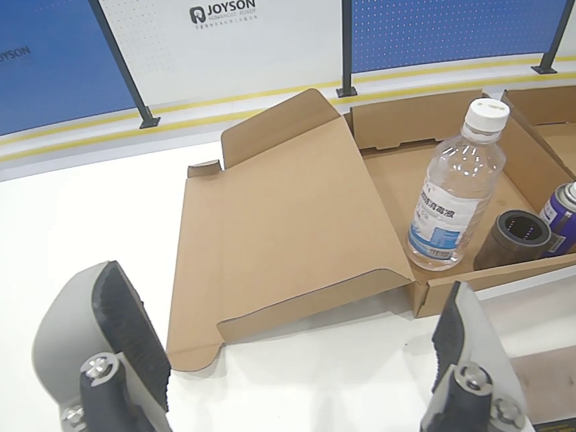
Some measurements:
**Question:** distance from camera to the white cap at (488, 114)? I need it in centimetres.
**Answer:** approx. 24.1cm

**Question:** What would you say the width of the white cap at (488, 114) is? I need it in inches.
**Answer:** approx. 1.2in

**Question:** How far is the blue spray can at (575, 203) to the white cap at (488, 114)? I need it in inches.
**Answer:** approx. 5.3in

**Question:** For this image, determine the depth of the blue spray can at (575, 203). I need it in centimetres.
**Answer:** approx. 28.8cm

